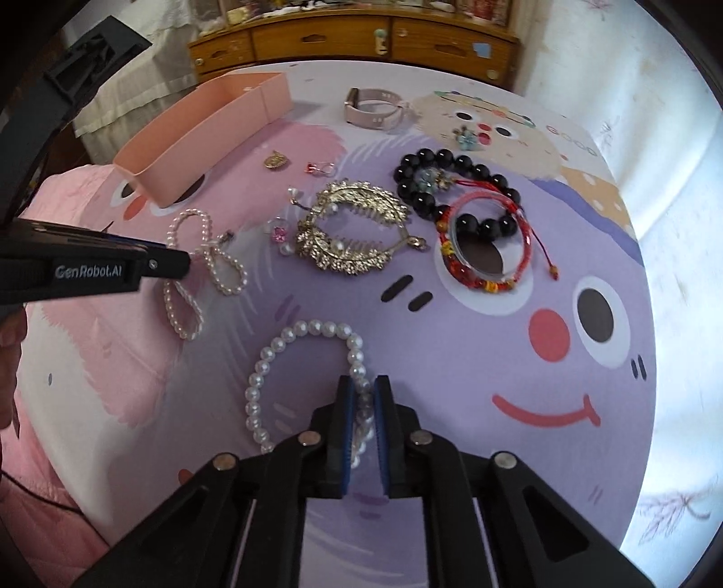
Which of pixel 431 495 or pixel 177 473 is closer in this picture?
pixel 431 495

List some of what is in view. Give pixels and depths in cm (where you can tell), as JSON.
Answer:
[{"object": "gold filigree hair comb", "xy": [357, 231], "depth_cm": 16.7}, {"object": "black bead bracelet", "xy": [447, 181]}, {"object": "round-bead white pearl bracelet", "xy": [289, 362]}]

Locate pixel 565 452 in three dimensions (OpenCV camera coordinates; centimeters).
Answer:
(11.6, 8.0, 11.1)

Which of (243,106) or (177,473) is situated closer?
(177,473)

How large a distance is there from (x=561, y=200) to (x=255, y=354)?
0.862ft

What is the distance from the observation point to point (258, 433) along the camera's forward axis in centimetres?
12.2

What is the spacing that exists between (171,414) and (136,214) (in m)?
0.203

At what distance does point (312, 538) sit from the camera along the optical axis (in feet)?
0.337

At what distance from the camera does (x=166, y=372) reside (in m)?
0.136

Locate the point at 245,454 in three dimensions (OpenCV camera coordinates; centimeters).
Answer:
(-6.1, 7.4, 12.0)

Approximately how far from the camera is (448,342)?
0.139m

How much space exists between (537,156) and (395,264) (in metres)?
0.206

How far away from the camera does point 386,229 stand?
167mm

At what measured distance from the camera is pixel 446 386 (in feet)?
0.429

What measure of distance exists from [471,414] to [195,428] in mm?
149

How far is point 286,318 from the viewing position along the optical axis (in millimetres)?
147

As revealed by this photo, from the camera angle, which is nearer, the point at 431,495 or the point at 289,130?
the point at 431,495

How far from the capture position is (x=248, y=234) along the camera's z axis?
171 millimetres
